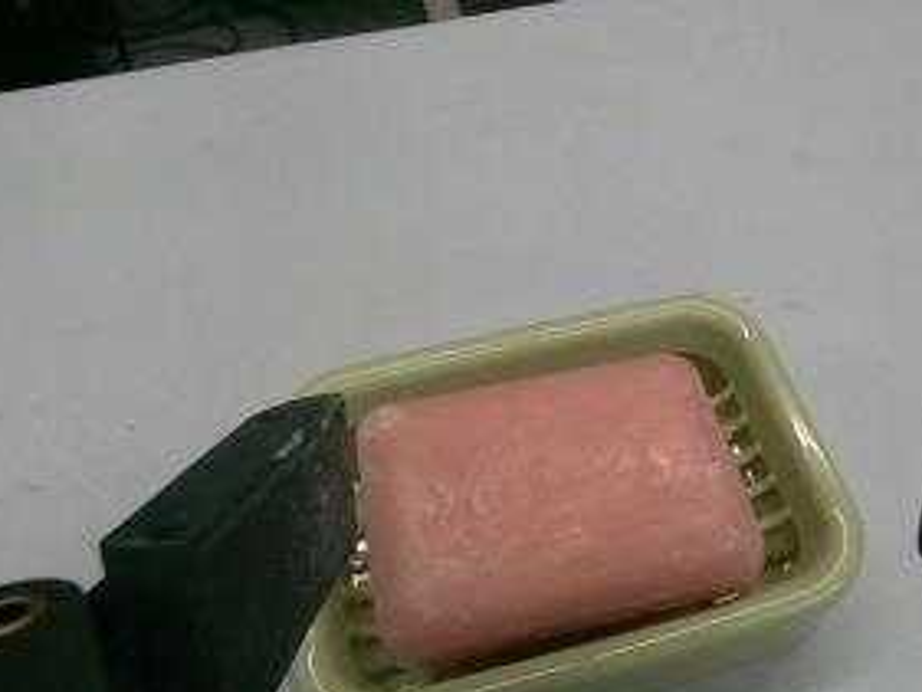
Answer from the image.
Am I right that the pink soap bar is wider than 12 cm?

No.

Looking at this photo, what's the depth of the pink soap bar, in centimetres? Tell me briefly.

Estimated at 14.0 cm.

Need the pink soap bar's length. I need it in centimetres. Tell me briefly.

Best guess, 7.3 cm.

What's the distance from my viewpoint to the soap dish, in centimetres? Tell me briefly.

About 15.1 cm.

